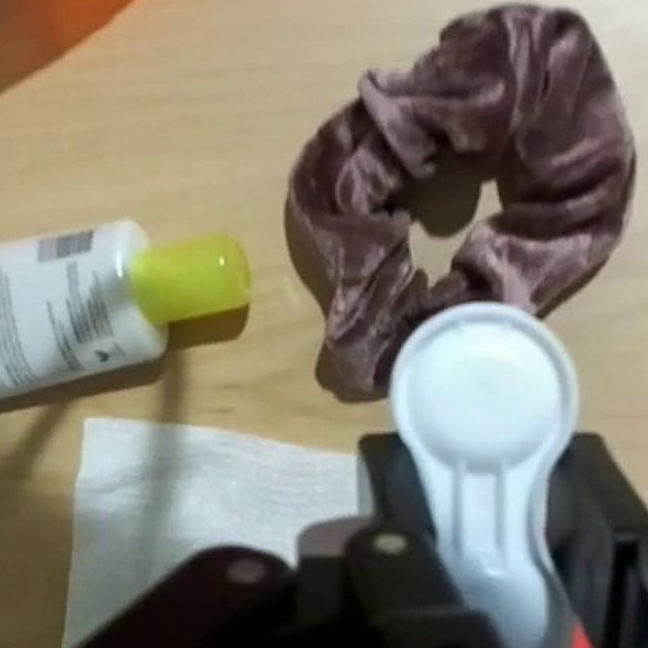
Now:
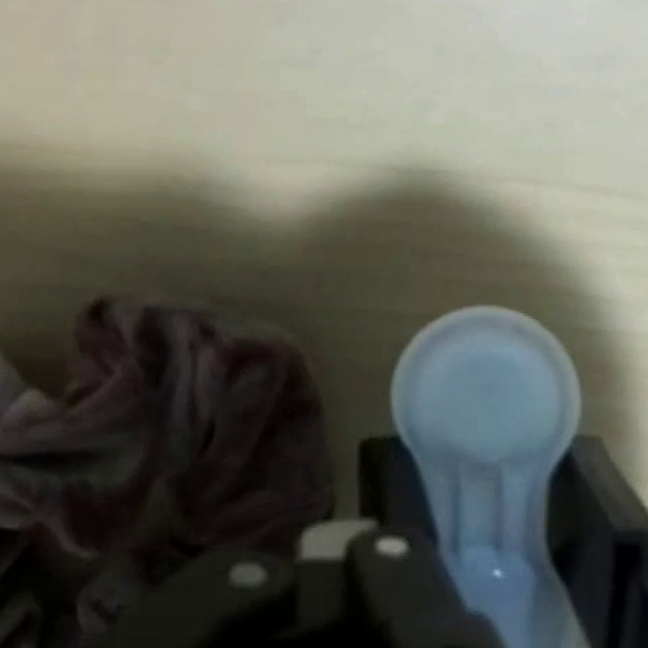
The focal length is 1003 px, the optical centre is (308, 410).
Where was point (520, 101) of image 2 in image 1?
out of view
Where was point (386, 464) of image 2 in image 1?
on the gripper
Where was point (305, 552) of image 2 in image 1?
on the gripper
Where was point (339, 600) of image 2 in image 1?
on the gripper
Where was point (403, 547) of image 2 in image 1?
on the gripper
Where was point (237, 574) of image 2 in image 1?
on the gripper
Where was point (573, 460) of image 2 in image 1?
on the gripper
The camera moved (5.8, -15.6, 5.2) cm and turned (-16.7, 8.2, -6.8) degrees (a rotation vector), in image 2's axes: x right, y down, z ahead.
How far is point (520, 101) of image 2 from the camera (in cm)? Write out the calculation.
Match in image 1: out of view, so can't triangulate
Estimated depth ≈ 18.2 cm
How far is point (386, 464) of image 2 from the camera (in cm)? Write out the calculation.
Match in image 1: it moves with the camera, so can't triangulate
Estimated depth ≈ 15.3 cm
